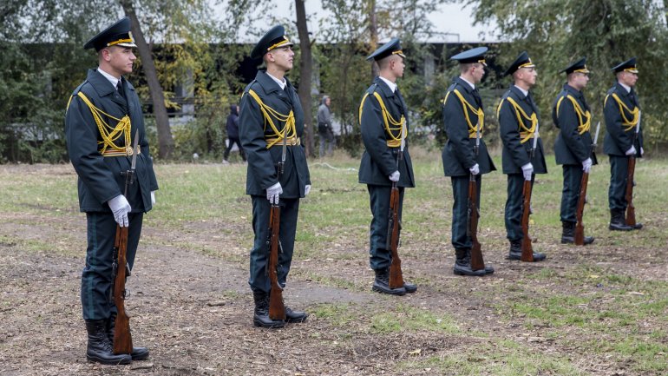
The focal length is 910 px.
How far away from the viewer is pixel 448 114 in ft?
28.8

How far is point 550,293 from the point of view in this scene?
816cm

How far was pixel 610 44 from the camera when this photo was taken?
2103 centimetres

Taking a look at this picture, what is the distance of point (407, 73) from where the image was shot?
29.4 metres

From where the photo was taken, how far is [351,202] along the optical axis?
14477mm

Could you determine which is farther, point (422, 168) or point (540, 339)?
point (422, 168)

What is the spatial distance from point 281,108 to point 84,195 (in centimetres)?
169

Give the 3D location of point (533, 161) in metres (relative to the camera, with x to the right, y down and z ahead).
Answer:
(2.19, -0.30, 9.97)

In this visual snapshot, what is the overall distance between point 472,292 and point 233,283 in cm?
223

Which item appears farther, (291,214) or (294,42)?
(294,42)

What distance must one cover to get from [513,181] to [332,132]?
1637 cm

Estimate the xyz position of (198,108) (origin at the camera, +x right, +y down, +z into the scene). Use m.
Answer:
(-4.16, -2.45, 27.80)

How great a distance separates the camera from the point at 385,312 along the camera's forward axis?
7.31 m

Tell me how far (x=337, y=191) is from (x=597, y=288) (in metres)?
7.97

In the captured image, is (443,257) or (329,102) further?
(329,102)

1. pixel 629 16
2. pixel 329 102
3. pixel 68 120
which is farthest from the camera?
pixel 329 102

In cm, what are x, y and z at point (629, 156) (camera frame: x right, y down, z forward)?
(389, -41, 1195)

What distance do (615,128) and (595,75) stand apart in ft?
32.5

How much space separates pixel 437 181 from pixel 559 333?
11093 mm

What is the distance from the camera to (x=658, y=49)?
21.0 meters

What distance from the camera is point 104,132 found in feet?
18.8

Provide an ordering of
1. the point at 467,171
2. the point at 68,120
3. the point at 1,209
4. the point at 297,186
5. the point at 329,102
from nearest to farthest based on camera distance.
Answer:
the point at 68,120, the point at 297,186, the point at 467,171, the point at 1,209, the point at 329,102

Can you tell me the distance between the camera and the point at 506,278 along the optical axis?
8.86 m
